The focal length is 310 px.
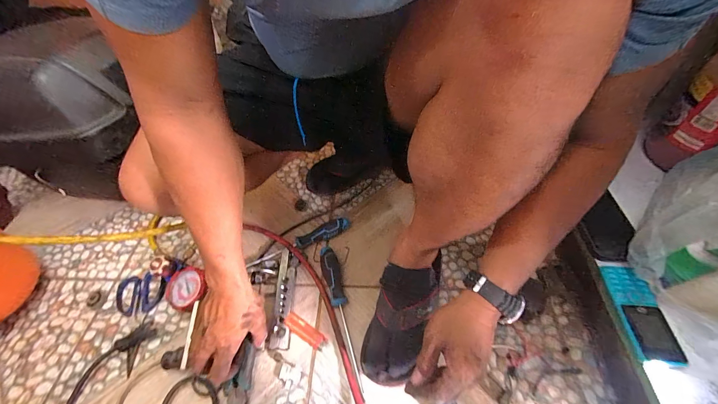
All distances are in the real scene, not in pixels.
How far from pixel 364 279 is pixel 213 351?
0.266 meters

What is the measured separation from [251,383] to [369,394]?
0.581 ft

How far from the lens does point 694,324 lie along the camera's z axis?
0.370 m

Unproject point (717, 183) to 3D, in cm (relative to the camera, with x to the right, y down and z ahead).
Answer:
(38.0, -2.0, 32.5)

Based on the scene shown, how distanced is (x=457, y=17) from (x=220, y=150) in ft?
0.965

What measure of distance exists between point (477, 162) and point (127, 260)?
27.03 inches

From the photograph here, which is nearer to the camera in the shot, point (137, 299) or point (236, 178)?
point (236, 178)

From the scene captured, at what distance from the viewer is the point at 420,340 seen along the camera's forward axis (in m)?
0.455

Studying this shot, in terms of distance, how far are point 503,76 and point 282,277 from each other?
47.3cm

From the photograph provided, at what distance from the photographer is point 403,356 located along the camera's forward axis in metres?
0.446

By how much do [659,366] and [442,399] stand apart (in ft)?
0.844

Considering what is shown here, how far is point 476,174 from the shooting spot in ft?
0.827

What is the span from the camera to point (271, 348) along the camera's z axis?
49.5 centimetres

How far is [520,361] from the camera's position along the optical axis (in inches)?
18.50

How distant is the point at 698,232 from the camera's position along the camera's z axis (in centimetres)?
30.5

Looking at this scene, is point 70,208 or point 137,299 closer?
point 137,299

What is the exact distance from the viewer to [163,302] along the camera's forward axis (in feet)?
1.808

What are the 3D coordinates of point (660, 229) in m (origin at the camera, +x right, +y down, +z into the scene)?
(0.343, 0.031, 0.349)

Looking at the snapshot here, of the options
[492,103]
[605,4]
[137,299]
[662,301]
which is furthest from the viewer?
[137,299]

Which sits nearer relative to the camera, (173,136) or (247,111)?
(173,136)

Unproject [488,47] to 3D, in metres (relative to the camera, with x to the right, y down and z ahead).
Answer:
(0.079, -0.095, 0.188)

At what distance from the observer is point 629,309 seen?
0.403 m

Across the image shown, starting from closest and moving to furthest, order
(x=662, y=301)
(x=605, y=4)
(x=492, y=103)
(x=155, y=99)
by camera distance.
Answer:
1. (x=605, y=4)
2. (x=492, y=103)
3. (x=155, y=99)
4. (x=662, y=301)
